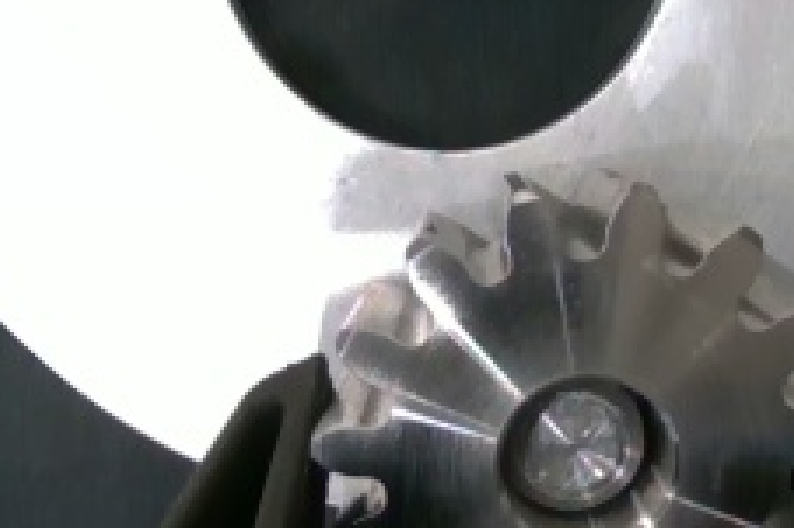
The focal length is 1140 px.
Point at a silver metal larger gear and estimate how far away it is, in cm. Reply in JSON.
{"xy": [582, 417], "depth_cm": 10.2}
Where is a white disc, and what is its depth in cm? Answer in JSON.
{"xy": [155, 208], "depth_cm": 13.0}
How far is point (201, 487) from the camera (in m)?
0.10
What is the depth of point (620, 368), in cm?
9.9
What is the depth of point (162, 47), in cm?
12.5
